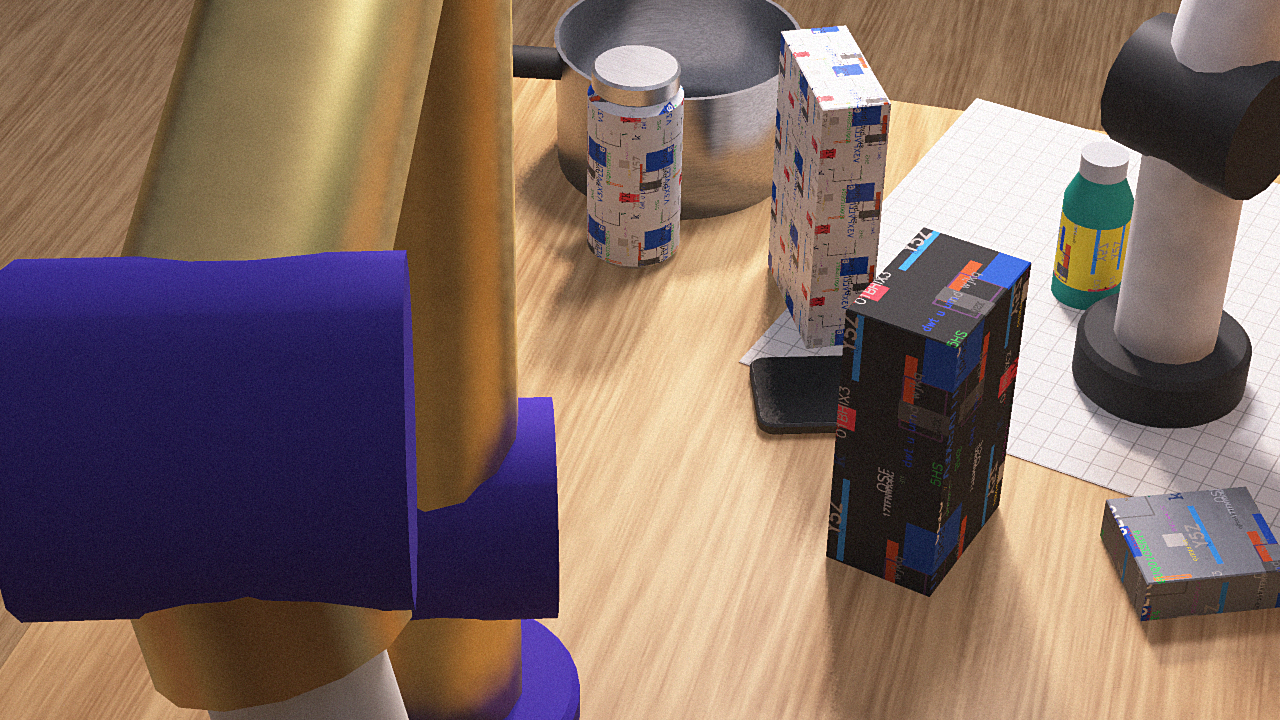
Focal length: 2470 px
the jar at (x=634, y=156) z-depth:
1.57 meters
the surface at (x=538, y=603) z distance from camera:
1.17 meters
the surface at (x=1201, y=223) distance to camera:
1.43 meters
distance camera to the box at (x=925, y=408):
1.30 meters
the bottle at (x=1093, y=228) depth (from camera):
1.56 meters
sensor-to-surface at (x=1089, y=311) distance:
1.53 meters
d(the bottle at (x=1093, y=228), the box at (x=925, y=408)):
0.31 meters
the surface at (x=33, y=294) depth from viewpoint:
0.70 meters
